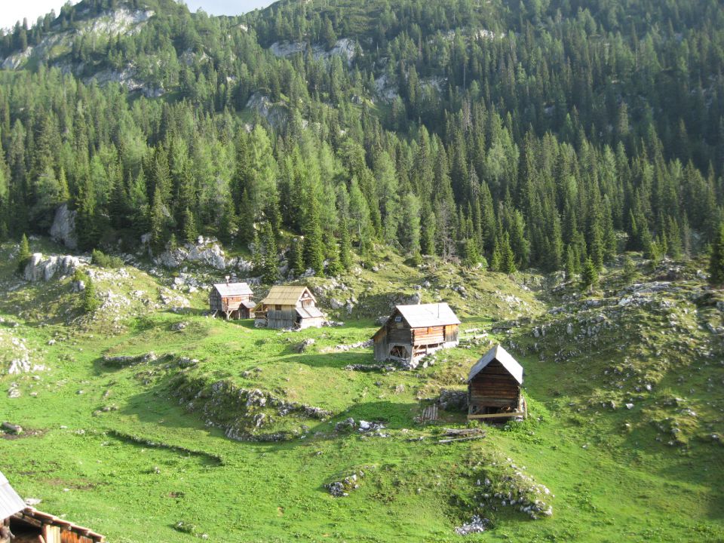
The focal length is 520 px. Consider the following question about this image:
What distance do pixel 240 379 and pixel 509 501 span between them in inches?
1024

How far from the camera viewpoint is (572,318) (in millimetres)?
55438

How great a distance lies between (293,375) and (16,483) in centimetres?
2215

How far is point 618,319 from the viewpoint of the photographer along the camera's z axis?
168ft

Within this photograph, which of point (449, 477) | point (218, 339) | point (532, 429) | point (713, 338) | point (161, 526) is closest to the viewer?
point (161, 526)

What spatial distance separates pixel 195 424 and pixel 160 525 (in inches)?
698

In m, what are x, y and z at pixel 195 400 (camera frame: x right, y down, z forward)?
(-14.73, 11.46, 46.06)

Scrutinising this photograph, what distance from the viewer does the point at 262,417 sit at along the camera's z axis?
41469 mm

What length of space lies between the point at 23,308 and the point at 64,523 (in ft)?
207

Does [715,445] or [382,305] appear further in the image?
[382,305]

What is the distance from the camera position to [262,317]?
248ft

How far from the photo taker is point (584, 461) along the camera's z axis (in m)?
33.8

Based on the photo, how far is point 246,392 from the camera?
44.1 meters

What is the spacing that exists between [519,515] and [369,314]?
51289 mm

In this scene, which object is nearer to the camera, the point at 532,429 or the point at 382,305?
the point at 532,429

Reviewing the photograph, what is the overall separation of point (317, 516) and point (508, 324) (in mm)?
42854

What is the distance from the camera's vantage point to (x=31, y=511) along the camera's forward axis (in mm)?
19594

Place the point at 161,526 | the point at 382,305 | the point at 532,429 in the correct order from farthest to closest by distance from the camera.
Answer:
the point at 382,305
the point at 532,429
the point at 161,526

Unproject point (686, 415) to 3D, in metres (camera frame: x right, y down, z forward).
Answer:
(22.71, 10.10, 36.38)

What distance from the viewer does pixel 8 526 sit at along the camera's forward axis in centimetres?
1906

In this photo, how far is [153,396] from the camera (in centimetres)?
4912

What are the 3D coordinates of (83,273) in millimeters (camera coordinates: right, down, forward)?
(-40029, 271, 74688)

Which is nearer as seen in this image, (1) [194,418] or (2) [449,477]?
(2) [449,477]
